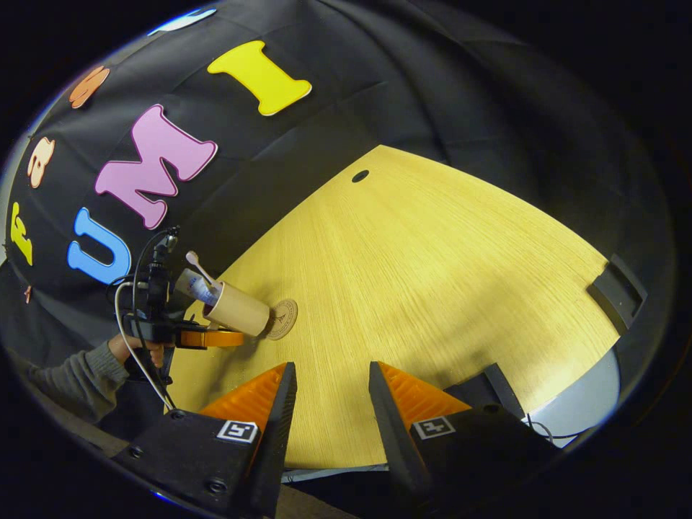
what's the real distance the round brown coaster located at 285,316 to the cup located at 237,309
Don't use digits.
Nine centimetres.
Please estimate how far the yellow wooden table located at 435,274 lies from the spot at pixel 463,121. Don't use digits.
Fifty-five centimetres.
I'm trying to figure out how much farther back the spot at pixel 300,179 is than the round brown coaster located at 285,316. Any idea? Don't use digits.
Twenty-nine centimetres.
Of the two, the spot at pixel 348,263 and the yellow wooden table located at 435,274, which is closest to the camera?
The yellow wooden table located at 435,274.
